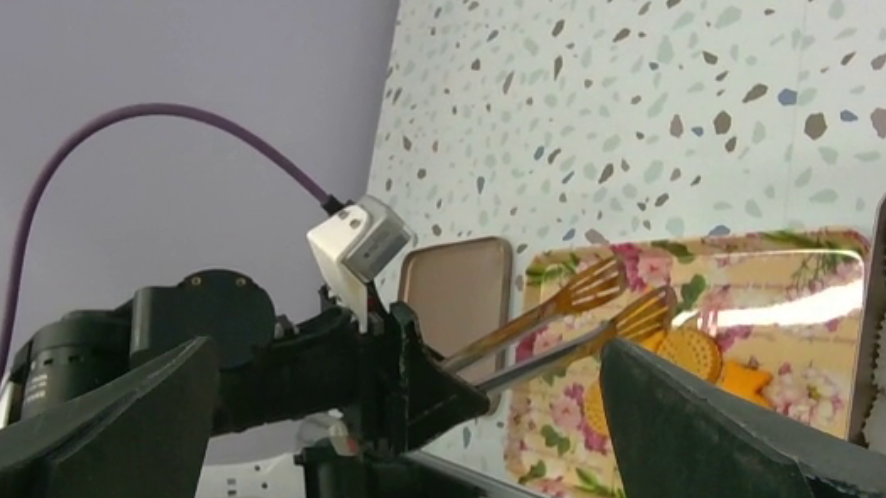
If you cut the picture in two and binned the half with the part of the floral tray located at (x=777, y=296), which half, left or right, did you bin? right
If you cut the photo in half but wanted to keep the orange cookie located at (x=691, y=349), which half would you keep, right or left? right
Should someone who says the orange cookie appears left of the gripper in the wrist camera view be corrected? yes
